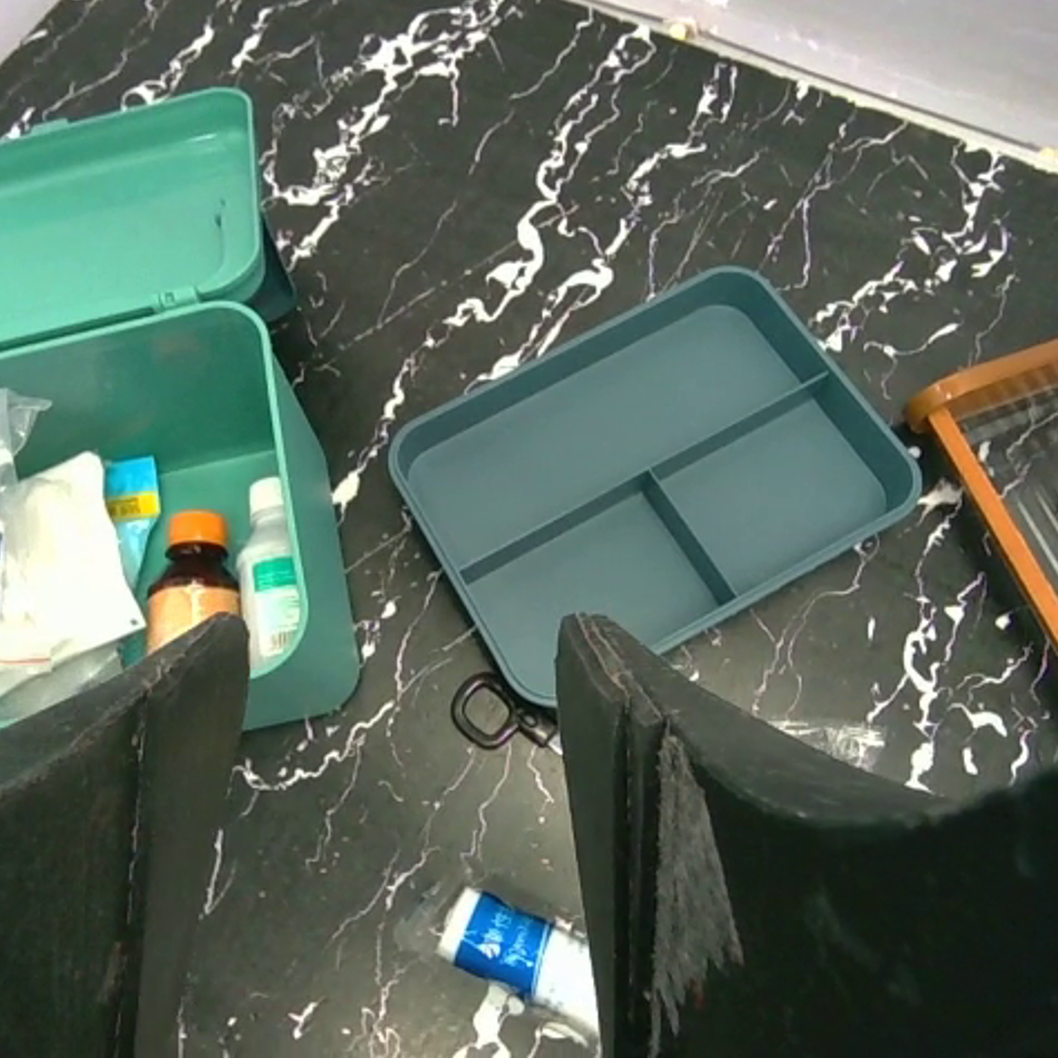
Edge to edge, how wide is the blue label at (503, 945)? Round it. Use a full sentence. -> For the blue label at (503, 945), the width is 1 inch.
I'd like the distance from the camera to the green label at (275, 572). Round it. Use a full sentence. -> The green label at (275, 572) lies at roughly 16 inches from the camera.
